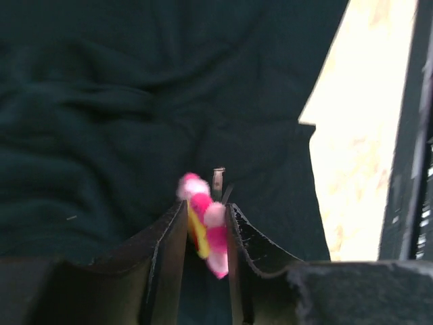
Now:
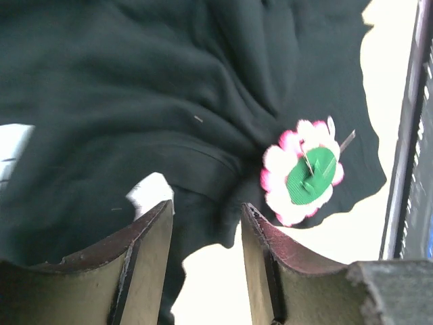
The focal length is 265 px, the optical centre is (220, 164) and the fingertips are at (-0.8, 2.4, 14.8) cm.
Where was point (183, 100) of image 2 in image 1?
[55, 200]
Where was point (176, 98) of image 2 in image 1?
[46, 199]
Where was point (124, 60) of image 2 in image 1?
out of view
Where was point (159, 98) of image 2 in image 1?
[30, 200]
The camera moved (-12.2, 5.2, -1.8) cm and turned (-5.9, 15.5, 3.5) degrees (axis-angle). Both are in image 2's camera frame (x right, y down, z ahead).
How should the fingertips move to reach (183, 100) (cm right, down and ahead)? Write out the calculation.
In image 1: (55, 200)
Lens distortion: small
With the camera's turn undone = (55, 200) rotated by (5.9, -15.5, -3.5) degrees = (-62, 193)
Disparity in x = -62 - 183 = -245 px
Pixels from centre = -62 - 220 = -282 px
Depth = (focal length * move right - pixels from centre * move ahead) / disparity = (265 * (-12.2) - (-282) * (-1.8)) / (-245) = (-3233 - 507.6) / (-245) = -3740.6 / (-245) = 15.3 cm
Right of the camera = (x - centre x) * depth / focal length = (183 - 220) * 15.3 / 265 = -2.1 cm
Down from the camera = (y - centre y) * depth / focal length = (100 - 164) * 15.3 / 265 = -3.7 cm
From the fingertips = (right, down, depth) - fingertips = (-2.1, -3.7, 15.3) - (-0.8, 2.4, 14.8) = (-1.3, -6.1, 0.5) cm
Between the fingers? no
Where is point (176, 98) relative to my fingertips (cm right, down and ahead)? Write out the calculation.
In image 1: (46, 199)
Lens distortion: small
With the camera's turn undone = (46, 199) rotated by (5.9, -15.5, -3.5) degrees = (-77, 193)
Disparity in x = -77 - 176 = -253 px
Pixels from centre = -77 - 220 = -297 px
Depth = (focal length * move right - pixels from centre * move ahead) / disparity = (265 * (-12.2) - (-297) * (-1.8)) / (-253) = (-3233 - 534.6) / (-253) = -3767.6 / (-253) = 14.9 cm
Right of the camera = (x - centre x) * depth / focal length = (176 - 220) * 14.9 / 265 = -2.5 cm
Down from the camera = (y - centre y) * depth / focal length = (98 - 164) * 14.9 / 265 = -3.7 cm
From the fingertips = (right, down, depth) - fingertips = (-2.5, -3.7, 14.9) - (-0.8, 2.4, 14.8) = (-1.7, -6.1, 0.1) cm
Between the fingers? no
